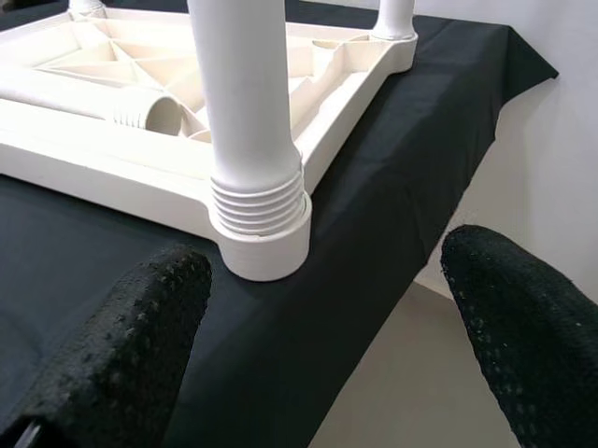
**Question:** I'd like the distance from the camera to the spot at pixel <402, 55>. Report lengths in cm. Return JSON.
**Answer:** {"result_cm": 41.1}

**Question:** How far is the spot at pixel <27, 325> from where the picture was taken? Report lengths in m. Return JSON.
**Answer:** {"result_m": 0.193}

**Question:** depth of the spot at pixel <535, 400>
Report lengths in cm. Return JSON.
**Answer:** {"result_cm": 6.8}

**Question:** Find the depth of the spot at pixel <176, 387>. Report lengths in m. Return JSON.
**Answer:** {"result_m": 0.077}

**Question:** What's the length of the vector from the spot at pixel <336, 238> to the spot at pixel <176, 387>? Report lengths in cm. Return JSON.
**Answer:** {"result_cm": 16.9}

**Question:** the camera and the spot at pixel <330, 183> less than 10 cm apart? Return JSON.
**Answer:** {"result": false}

